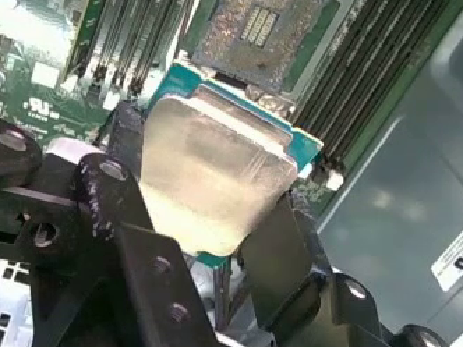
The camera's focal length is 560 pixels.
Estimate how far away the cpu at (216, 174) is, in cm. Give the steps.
Actual size ~ 4.1 cm
Opposite edges: (143, 132), (272, 207)
Apparent size = sqrt((272 - 143)**2 + (207 - 132)**2) = 149 px
Depth = focal length * actual size / apparent size = 560 * 4.1 / 149 = 15.4 cm
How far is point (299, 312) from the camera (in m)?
0.124
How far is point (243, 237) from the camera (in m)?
0.159
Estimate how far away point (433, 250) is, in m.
0.244
